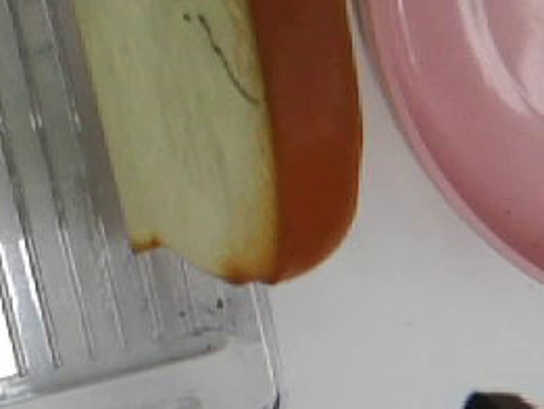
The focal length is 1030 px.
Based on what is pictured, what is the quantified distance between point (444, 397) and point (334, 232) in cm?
15.9

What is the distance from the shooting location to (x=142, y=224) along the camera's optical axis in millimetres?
279

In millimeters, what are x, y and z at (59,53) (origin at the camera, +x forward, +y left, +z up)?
(298, 62, 45)

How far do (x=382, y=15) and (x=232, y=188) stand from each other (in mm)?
111

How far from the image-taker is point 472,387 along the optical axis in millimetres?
336

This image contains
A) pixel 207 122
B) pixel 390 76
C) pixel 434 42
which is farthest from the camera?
pixel 434 42

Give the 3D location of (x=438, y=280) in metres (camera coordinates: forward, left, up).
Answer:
(0.330, -0.051, -0.024)

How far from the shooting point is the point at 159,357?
314mm

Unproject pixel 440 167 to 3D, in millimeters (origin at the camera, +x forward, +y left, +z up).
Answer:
(307, -48, 11)

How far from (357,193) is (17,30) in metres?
0.145

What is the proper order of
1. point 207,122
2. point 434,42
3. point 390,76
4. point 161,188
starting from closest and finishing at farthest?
point 207,122, point 161,188, point 390,76, point 434,42

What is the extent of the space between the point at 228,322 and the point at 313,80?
15.4cm

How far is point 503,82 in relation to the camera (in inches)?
12.64

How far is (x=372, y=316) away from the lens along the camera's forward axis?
1.072 feet

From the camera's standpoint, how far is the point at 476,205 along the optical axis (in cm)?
31.1

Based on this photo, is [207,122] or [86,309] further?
[86,309]

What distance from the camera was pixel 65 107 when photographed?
30.0 cm

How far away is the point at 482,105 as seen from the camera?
320 mm

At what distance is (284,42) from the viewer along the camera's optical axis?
17.3cm

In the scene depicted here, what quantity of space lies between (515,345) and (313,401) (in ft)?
0.217

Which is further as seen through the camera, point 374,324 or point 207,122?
point 374,324

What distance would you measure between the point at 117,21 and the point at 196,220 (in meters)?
0.057
